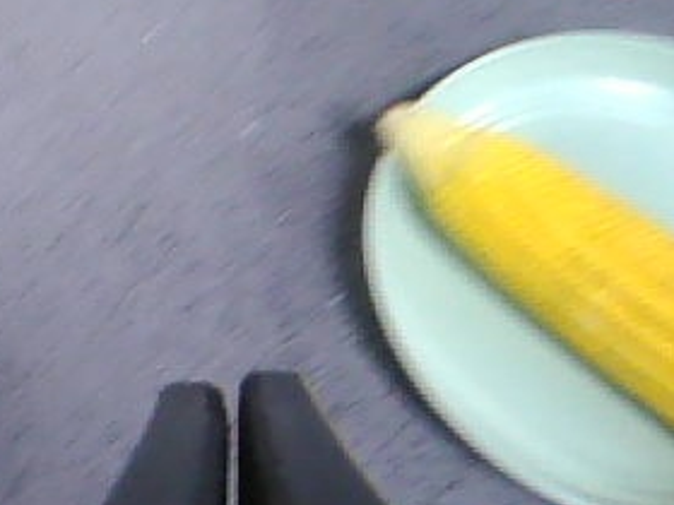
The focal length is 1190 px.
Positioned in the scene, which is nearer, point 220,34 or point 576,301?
point 576,301

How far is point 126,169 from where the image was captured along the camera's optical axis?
44.6 cm

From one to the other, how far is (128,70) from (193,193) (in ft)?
0.21

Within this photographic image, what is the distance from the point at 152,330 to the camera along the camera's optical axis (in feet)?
1.36

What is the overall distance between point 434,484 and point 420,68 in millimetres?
177

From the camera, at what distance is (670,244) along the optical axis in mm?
400

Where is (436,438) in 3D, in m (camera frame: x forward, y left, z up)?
(0.406, -0.033, -0.061)

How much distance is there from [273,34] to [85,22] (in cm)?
7.8

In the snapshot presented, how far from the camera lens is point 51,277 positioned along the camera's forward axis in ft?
1.38

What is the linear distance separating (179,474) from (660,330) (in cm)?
31.4

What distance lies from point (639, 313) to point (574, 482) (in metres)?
0.06

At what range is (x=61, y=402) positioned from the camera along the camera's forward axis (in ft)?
1.30

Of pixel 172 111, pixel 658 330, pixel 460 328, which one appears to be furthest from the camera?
pixel 172 111

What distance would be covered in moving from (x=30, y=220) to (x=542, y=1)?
0.24 metres

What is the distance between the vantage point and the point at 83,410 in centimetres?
39.6

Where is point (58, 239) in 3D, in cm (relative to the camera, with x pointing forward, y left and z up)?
(42.7, 10.1, 0.5)

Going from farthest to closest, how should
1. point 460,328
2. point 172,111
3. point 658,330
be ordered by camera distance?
point 172,111 → point 460,328 → point 658,330

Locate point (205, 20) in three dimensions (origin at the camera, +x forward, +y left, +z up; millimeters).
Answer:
(489, 54, 97)

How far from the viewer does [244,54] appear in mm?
482

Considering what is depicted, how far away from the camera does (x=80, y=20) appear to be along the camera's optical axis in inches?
18.92

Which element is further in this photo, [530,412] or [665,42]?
[665,42]

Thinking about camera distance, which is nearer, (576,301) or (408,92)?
(576,301)

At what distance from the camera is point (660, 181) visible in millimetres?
468
